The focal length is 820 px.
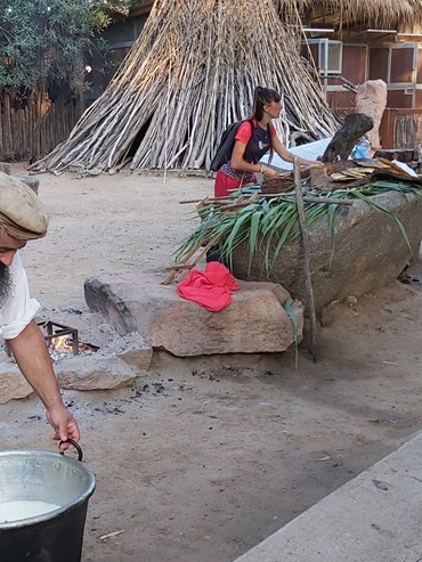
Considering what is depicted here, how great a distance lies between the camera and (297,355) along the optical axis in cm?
517

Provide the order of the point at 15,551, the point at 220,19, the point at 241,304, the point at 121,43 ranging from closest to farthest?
the point at 15,551 → the point at 241,304 → the point at 220,19 → the point at 121,43

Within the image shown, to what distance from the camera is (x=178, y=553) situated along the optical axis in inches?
123

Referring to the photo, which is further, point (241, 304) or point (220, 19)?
point (220, 19)

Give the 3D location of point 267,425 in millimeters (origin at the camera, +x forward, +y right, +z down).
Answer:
(4411, 302, 781)

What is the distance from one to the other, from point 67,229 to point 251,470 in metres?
6.06

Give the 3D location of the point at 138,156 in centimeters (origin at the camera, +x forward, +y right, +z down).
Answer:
(1482, -131, -221)

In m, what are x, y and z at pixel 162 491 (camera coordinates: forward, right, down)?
(3.62, -0.22, 0.94)

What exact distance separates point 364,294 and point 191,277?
1794 millimetres

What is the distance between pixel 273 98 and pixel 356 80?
469 inches

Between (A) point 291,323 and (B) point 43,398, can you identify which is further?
(A) point 291,323

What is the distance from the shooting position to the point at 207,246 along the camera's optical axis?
18.4 ft

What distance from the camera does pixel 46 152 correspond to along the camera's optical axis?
56.4 ft

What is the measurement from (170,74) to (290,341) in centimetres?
1091

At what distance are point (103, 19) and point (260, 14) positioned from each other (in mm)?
3765

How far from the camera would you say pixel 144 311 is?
510cm

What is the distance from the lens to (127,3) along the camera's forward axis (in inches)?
685

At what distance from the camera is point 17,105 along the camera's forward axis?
17.0 metres

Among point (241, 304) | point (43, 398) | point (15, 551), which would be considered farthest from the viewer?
point (241, 304)

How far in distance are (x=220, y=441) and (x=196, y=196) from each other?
8066mm

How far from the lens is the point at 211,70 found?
14841 millimetres

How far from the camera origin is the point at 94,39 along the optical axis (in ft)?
58.1
